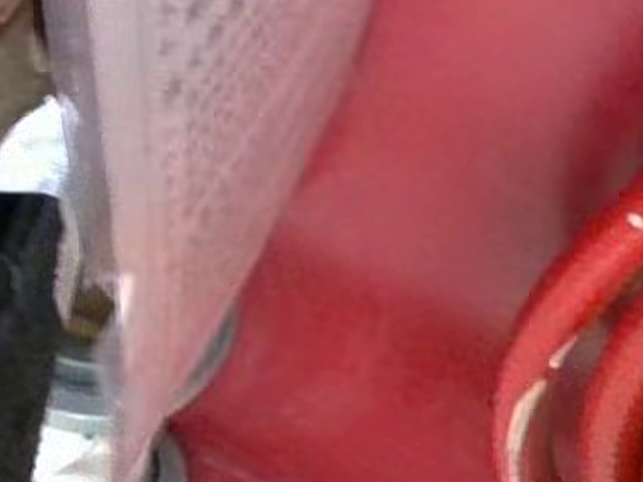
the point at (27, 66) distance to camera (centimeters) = 24
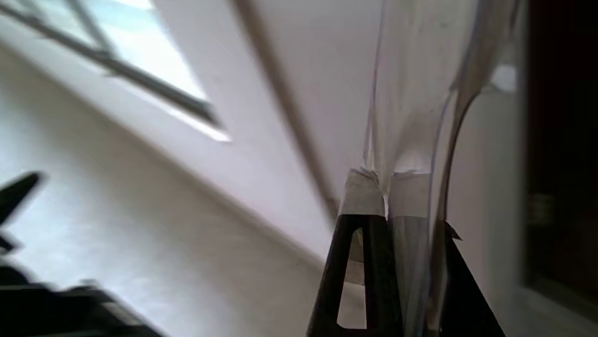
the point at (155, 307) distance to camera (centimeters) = 193
